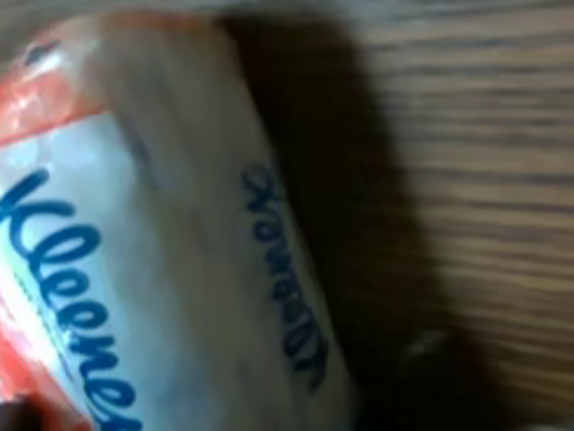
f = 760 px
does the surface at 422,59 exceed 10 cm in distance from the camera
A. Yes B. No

B

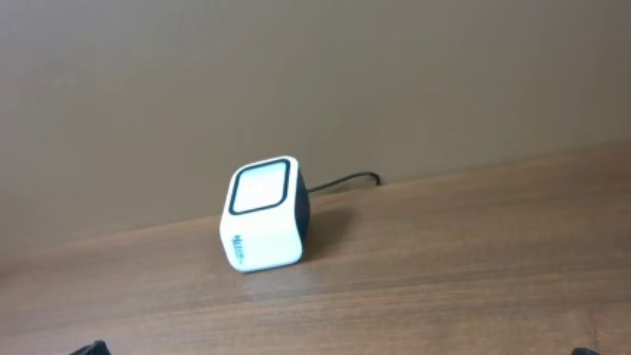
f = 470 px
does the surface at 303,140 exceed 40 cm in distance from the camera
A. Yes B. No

A

